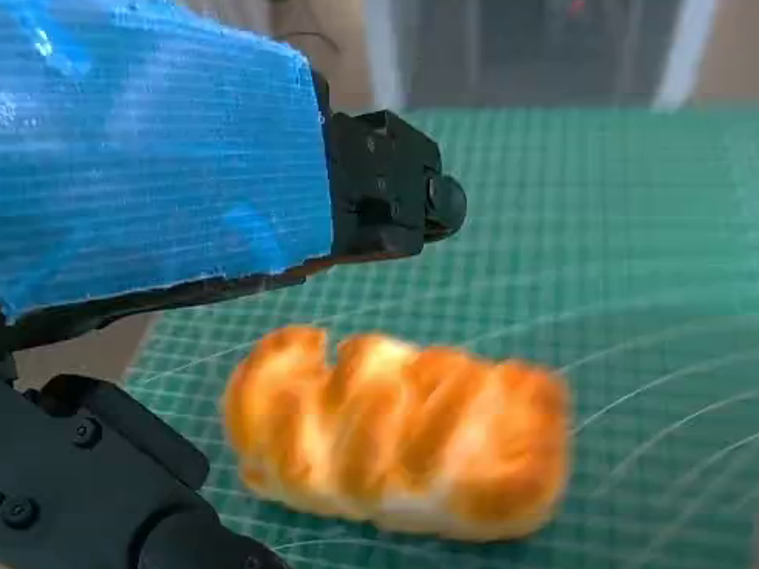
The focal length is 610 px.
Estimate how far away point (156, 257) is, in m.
0.065
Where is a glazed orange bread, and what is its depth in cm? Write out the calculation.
Pixel: (435, 441)
Edges: (223, 402), (568, 466)
Apparent span = √((568 - 223)² + (466 - 402)²) = 351 px
Physical span ≈ 11.1 cm
Distance from the camera = focal length · physical span / apparent span = 610 · 11.1 / 351 = 19.3 cm
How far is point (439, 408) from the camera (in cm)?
18.0
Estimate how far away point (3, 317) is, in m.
0.057
